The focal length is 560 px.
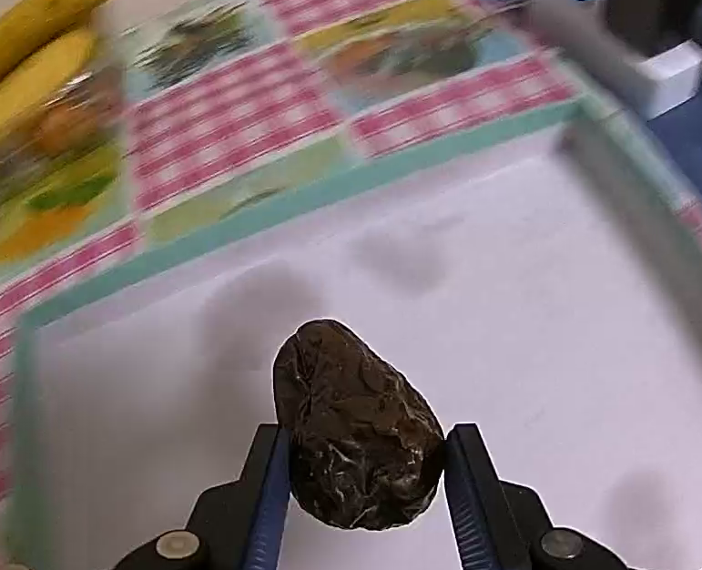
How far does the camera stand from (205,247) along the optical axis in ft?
0.774

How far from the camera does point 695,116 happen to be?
254 mm

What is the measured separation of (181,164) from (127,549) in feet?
0.649

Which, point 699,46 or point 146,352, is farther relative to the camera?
point 699,46

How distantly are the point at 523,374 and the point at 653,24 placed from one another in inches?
7.45

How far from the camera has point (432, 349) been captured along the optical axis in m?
0.212

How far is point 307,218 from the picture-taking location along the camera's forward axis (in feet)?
0.790

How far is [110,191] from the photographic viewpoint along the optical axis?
0.967ft

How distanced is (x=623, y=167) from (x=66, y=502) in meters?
0.280

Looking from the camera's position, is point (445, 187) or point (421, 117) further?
point (421, 117)

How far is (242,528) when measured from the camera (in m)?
0.082

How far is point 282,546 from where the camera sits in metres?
0.183

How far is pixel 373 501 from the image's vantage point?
110 millimetres

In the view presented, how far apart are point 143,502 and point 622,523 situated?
18.0 cm

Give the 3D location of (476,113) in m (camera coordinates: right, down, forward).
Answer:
(0.063, -0.087, 0.270)

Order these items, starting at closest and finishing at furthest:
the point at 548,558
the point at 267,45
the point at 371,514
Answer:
the point at 548,558, the point at 371,514, the point at 267,45

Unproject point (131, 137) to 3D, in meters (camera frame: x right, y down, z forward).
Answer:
(-0.137, -0.092, 0.322)
